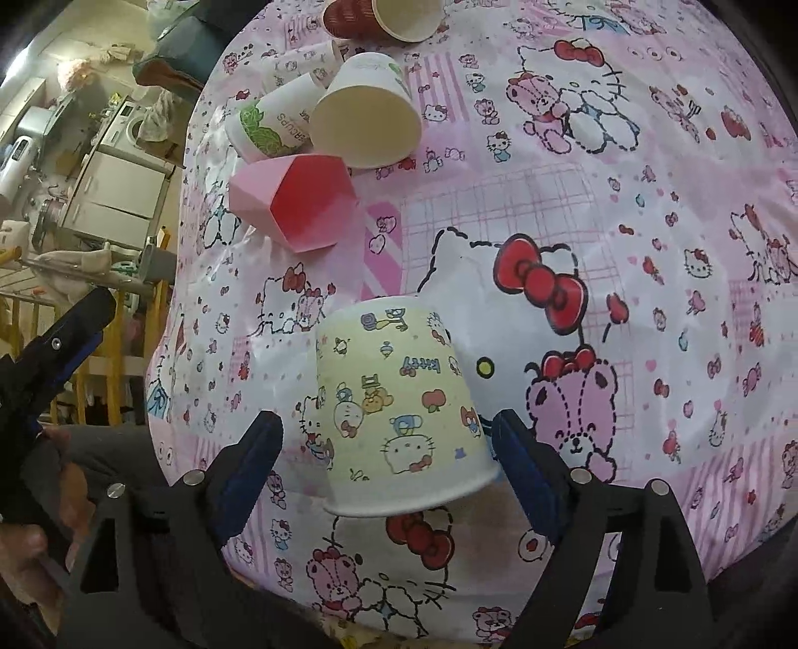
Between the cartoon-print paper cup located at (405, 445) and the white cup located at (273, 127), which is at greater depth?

the white cup

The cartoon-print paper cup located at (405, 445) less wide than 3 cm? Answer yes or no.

no

